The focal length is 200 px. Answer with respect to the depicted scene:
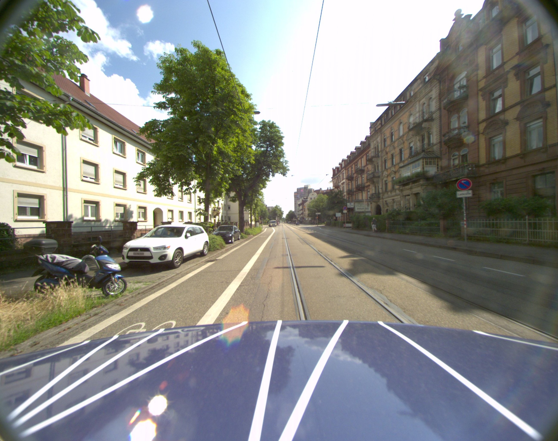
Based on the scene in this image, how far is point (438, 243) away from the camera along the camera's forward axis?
12372 mm

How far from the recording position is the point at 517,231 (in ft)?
32.2

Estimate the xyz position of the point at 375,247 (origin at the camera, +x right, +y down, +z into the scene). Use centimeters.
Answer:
(559, 148, 1143)

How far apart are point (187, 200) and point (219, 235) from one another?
18824 millimetres

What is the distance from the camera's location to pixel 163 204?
79.2 ft

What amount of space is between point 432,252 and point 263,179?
21.2 meters

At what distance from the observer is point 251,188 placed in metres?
23.3

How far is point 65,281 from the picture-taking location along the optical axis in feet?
13.8

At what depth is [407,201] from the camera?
2719cm

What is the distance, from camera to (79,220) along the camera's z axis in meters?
14.1

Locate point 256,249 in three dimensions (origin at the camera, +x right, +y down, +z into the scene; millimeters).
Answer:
(-1475, 1679, 12377)

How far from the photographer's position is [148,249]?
6578mm

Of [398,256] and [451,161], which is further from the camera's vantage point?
[451,161]

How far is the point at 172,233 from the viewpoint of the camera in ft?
29.4

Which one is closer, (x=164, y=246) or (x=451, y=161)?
(x=164, y=246)

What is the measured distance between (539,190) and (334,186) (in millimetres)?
51959

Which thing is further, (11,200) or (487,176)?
(487,176)

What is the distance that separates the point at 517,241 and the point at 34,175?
2666cm

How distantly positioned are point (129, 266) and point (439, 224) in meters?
19.0

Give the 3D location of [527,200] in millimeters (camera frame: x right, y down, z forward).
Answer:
(14474, -1285, 11439)

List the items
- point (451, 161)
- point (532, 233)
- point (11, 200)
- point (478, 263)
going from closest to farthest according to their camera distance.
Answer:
point (478, 263) → point (532, 233) → point (11, 200) → point (451, 161)

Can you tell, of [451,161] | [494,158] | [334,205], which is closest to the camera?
[494,158]

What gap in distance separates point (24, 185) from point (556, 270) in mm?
24086
